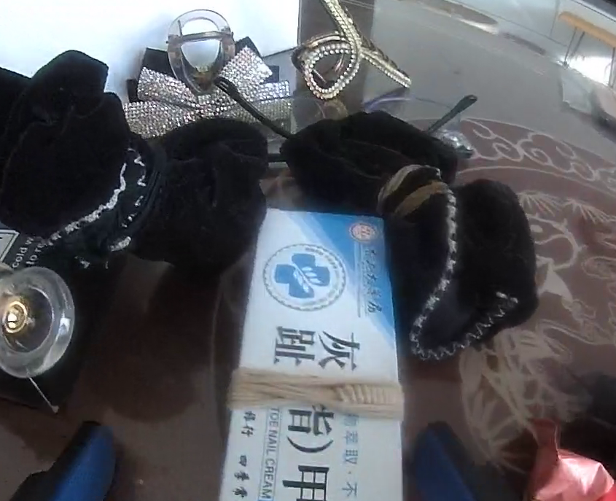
[request] Depth-wise, which is further back, point (398, 12) or point (363, 309)?
[reply] Point (398, 12).
[request] For the log: distance between point (91, 52) and the bench at (599, 35)? Roughly is fine. Write numbers in words.
[reply] Two hundred fifty-five centimetres.
[request] Which is nearer to us in this shot, the bench at (599, 35) or the blue-and-white cream box at (310, 464)?
[reply] The blue-and-white cream box.
[request] Please determine how far apart point (89, 154) and the blue-and-white cream box at (310, 464) are. Roughly is fine. Write numbers in words.
[reply] Eight centimetres.
[request] What's the range from the camera to point (91, 52)? Roughly is fine. Write numbers in words.
[reply] Nineteen centimetres.
[request] In this picture, how far from the camera is point (319, 457)? Roughly is fine. Write numbers in words.
[reply] Nine centimetres.
[request] How much deeper does point (390, 28) sit in the image than point (89, 154)? Roughly is fine. Write numbers in words.
[reply] Thirty centimetres.
[request] Report the depth value at point (131, 286). Roughly is fine. Write numbers in words.
[reply] Fifteen centimetres.
